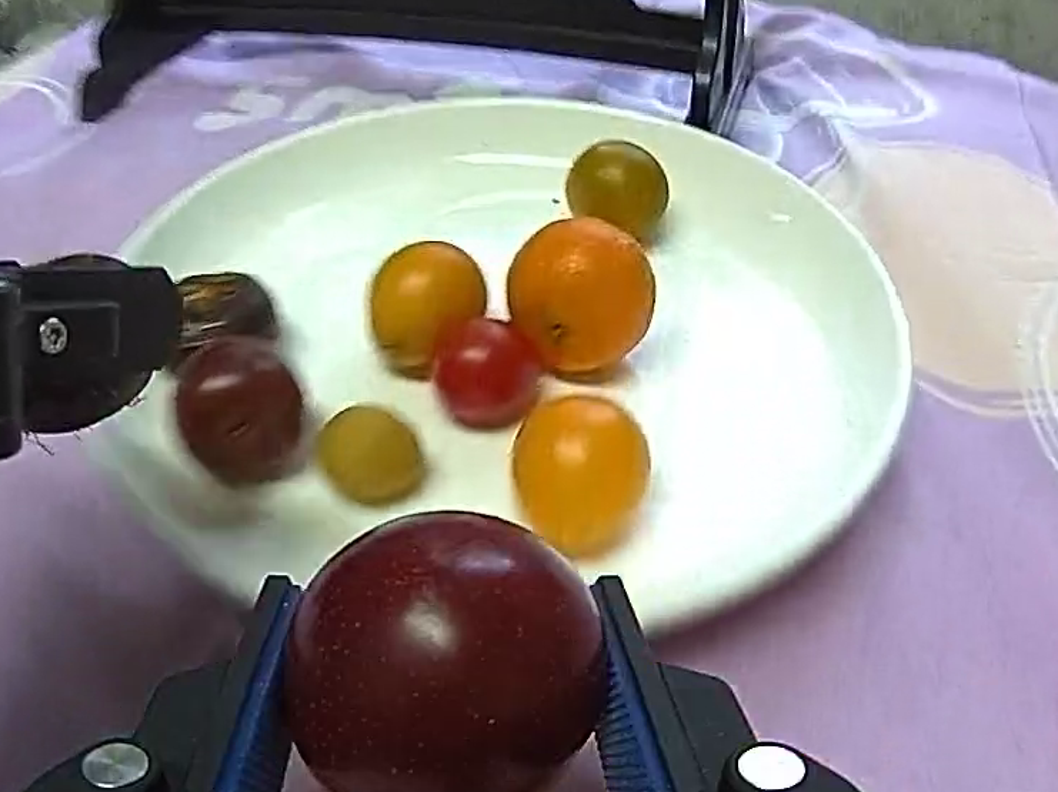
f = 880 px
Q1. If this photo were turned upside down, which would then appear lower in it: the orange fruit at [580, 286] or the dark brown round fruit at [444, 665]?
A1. the orange fruit

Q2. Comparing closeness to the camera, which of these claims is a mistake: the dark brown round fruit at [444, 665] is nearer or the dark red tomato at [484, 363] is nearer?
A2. the dark red tomato is nearer

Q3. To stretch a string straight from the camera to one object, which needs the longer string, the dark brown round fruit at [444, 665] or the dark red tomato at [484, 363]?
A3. the dark red tomato

